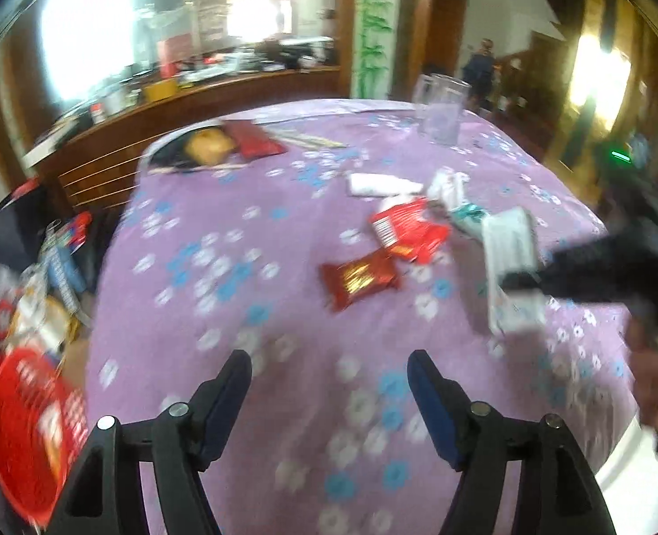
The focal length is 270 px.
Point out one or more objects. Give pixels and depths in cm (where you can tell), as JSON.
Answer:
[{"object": "yellow box", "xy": [210, 145], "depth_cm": 39.4}, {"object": "red basket", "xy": [25, 429]}, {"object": "clear glass jug", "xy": [441, 107]}, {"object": "wooden counter", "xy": [176, 105], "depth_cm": 61.3}, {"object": "red pouch", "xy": [255, 138], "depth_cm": 43.9}]

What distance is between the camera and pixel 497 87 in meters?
2.289

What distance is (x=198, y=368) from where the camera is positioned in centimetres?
20.7

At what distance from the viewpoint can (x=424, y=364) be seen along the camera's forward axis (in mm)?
98

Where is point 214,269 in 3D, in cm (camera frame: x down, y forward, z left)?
(0.1, 27.8, 12.4)

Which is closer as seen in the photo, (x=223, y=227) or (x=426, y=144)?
(x=223, y=227)

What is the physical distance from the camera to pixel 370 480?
0.505ft

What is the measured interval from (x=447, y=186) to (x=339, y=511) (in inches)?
14.01

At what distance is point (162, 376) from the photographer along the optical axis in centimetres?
19.8

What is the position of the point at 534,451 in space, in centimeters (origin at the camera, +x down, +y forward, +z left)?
(5.3, 4.9, -6.1)

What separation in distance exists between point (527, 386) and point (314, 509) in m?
0.219

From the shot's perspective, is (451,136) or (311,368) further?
(451,136)

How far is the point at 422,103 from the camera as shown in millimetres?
502

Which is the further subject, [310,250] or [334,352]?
[310,250]

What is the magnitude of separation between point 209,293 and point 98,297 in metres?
0.166

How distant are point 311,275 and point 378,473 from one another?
194 millimetres

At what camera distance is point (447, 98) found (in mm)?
452

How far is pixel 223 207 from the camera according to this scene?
347 millimetres
